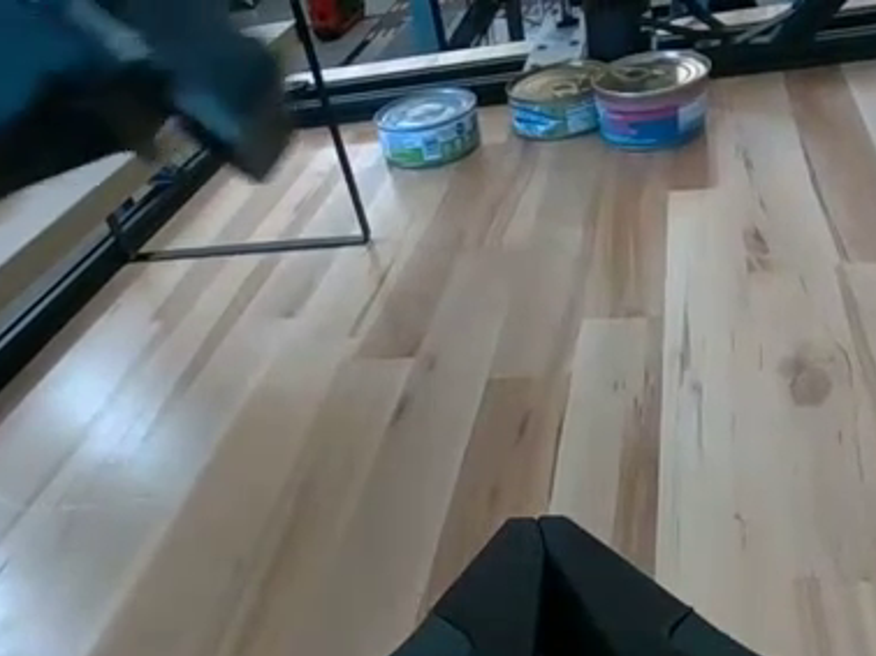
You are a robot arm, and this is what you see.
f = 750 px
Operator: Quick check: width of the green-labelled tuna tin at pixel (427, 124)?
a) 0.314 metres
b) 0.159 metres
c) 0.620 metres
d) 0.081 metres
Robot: d
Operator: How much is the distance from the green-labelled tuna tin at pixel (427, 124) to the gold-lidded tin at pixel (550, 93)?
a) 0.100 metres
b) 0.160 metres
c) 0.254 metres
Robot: a
